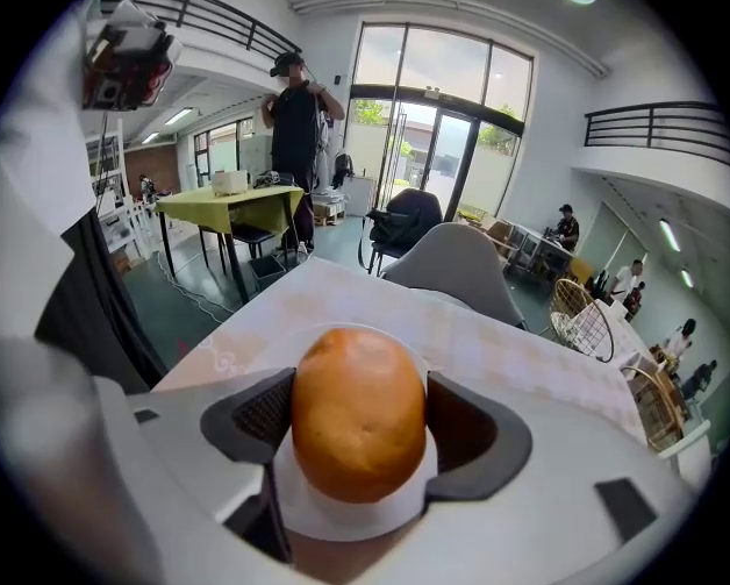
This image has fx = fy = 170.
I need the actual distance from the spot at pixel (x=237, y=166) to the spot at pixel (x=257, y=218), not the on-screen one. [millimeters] 3748mm
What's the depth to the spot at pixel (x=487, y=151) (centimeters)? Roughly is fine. 247cm
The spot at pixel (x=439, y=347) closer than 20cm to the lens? yes
